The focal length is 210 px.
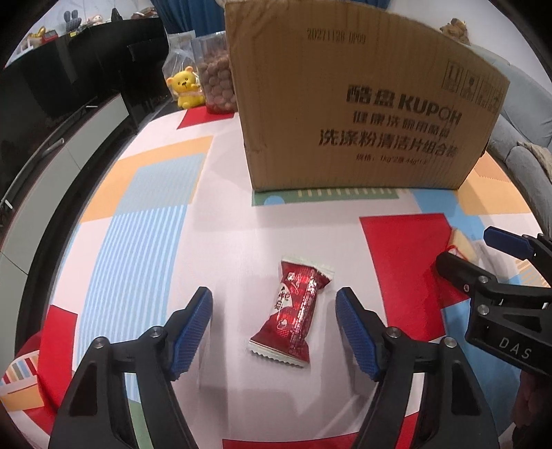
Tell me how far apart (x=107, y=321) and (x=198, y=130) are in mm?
270

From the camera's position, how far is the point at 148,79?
1.23 m

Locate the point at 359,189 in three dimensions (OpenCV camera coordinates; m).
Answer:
(0.077, -0.041, 0.177)

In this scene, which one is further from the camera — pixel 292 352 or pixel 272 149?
pixel 272 149

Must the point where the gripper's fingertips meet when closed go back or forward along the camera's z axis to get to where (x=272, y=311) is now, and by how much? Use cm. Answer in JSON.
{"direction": "back", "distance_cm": 2.4}

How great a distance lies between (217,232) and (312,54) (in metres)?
0.14

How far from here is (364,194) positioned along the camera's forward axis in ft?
0.57

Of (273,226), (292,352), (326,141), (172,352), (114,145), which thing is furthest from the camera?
(114,145)

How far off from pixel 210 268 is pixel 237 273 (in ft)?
0.07

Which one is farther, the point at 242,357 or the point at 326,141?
the point at 326,141

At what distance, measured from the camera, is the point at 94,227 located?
0.590 ft

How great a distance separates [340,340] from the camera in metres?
0.11

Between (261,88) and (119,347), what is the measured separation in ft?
0.49

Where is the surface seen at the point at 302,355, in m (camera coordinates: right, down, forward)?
(0.015, 0.063, 0.098)

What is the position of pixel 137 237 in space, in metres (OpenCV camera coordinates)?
(-0.124, 0.002, 0.166)

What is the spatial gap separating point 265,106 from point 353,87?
0.182 feet

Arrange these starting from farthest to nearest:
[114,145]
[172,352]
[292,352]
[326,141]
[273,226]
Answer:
[114,145] > [273,226] > [326,141] > [292,352] > [172,352]

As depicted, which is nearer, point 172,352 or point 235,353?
point 172,352

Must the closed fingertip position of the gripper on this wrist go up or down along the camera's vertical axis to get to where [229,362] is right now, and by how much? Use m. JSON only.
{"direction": "down", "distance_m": 0.041}

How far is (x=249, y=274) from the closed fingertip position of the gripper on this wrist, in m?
0.02

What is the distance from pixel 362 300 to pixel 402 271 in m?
0.04

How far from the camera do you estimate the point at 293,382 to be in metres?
0.10

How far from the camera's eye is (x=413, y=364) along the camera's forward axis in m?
0.05

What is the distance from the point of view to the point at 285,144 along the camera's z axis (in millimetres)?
138

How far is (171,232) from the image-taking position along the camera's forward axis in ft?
0.54

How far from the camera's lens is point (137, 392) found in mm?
91

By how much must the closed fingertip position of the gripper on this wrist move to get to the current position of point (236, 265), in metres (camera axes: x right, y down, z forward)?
(-0.025, -0.014, 0.014)
